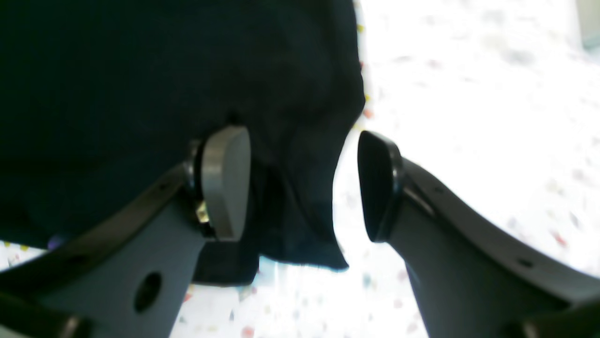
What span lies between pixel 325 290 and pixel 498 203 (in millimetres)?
160

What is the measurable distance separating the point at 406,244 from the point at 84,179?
258 mm

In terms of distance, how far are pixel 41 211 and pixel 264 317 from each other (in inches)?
8.46

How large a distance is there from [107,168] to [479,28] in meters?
0.318

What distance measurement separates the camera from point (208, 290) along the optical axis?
22.5 centimetres

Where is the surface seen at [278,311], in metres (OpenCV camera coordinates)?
(-0.019, 0.124, 0.223)

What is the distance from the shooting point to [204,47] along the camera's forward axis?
0.691 feet

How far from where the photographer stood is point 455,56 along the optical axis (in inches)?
7.95

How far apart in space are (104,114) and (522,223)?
36.0 centimetres

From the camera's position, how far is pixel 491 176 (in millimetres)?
206

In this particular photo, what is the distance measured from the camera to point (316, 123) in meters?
0.208

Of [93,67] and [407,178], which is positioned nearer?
[407,178]

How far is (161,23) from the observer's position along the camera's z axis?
0.212 metres

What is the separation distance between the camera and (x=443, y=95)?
204 mm

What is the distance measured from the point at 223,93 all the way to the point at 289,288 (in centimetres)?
17.3

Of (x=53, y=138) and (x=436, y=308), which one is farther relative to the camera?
(x=53, y=138)

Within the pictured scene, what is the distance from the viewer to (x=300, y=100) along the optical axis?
207 millimetres

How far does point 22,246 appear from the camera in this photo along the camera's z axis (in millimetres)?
231

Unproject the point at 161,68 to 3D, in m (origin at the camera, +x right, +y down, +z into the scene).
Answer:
(-0.115, -0.084, 0.213)

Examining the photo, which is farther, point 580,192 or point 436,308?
point 580,192

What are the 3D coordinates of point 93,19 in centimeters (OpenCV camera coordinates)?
(-17.4, -12.6, 21.3)
